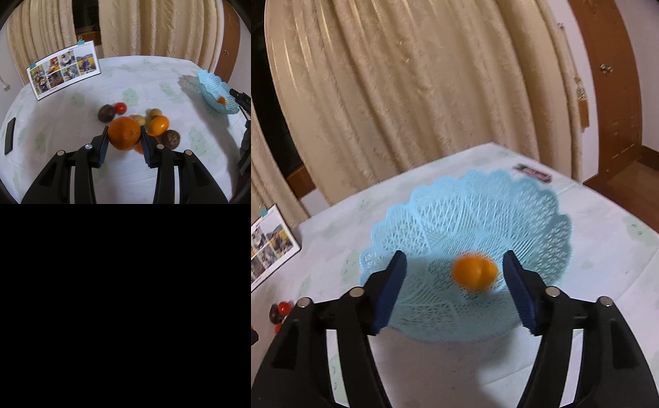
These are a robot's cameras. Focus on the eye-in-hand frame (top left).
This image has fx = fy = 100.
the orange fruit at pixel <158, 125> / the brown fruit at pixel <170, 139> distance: 34 millimetres
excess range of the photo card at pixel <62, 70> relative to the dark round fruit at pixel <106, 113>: 94 millimetres
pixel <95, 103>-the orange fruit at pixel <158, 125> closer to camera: the orange fruit at pixel <158, 125>
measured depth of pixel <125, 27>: 480 millimetres
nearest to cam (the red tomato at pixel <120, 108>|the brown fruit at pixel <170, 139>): the brown fruit
